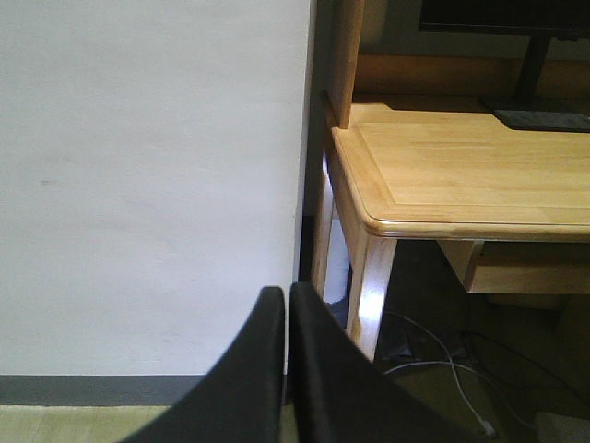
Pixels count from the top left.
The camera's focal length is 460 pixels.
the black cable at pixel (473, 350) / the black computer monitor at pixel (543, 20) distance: 934mm
